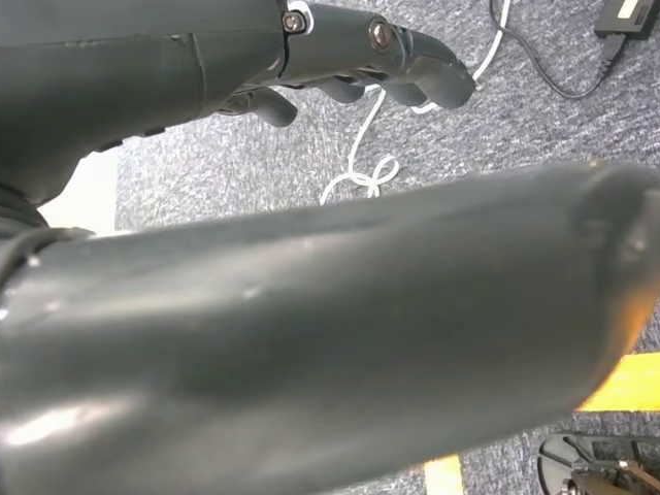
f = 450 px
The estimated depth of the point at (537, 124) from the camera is 21.7 inches.
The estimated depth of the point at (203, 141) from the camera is 38.0 inches.
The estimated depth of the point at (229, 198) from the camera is 35.1 inches.
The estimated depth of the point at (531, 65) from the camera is 22.2 inches.
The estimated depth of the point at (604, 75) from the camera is 20.2 inches.
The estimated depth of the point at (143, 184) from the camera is 42.9 inches.
